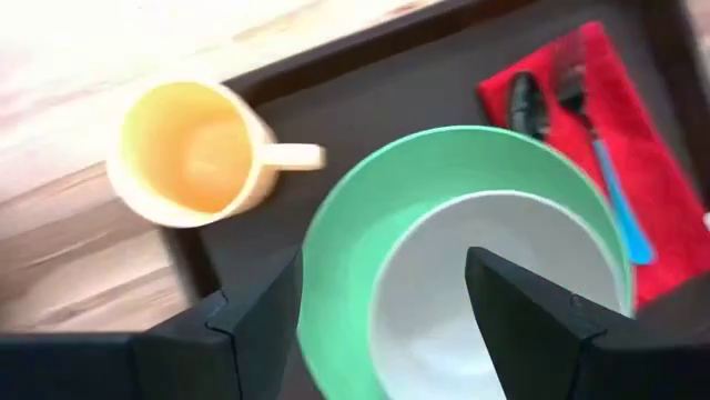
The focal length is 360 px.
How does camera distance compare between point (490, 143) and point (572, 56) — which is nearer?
point (490, 143)

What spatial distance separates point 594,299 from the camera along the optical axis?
248 millimetres

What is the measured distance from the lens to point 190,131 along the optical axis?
27.4cm

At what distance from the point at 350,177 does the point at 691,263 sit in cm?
29.4

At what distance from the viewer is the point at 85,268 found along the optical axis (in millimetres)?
293

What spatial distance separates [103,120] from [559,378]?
0.346 m

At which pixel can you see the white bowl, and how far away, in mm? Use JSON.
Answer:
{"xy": [437, 291], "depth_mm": 289}

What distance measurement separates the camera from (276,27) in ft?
0.961

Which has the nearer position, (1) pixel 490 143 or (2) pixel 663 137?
(1) pixel 490 143

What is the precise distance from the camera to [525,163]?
27.4 centimetres

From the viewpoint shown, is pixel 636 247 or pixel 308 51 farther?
pixel 636 247

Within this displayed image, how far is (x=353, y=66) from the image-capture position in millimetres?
289

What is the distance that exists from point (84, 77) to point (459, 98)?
1.005ft

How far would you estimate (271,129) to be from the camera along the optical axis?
0.291 m

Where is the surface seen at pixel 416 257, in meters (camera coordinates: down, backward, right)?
(0.043, -0.284, 0.047)

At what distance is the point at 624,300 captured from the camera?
236mm

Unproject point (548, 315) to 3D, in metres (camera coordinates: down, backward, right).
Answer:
(0.021, -0.069, 0.037)

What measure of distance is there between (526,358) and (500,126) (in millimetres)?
247
